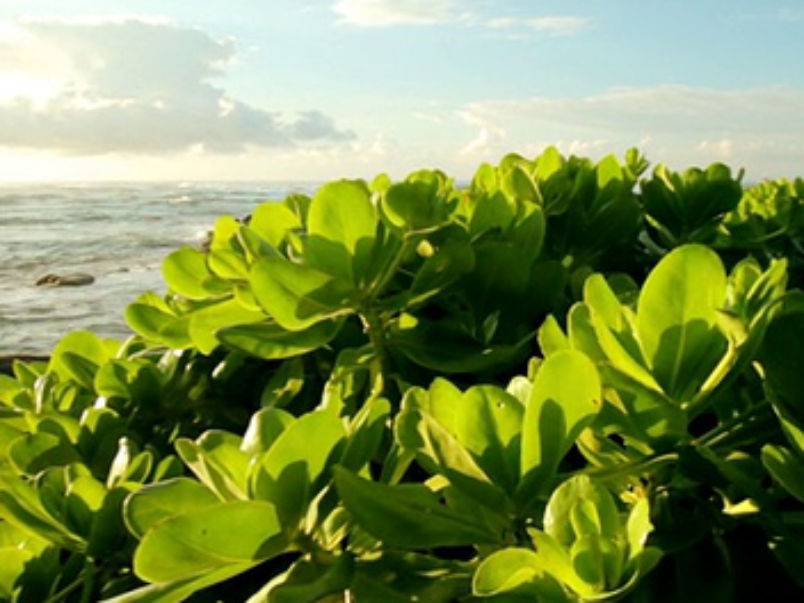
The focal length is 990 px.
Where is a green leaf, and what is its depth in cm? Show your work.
Position in the image: (407, 515)
Endpoints: (336, 489), (494, 542)
Apparent size = √((494 − 336)² + (542 − 489)²) = 167 px
Real size ≈ 11.0 cm
Depth = focal length × real size / apparent size = 990 × 11.0 / 167 = 65.2 cm
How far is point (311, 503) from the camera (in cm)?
68.9
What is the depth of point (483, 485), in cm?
66.0
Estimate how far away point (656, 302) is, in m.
0.725
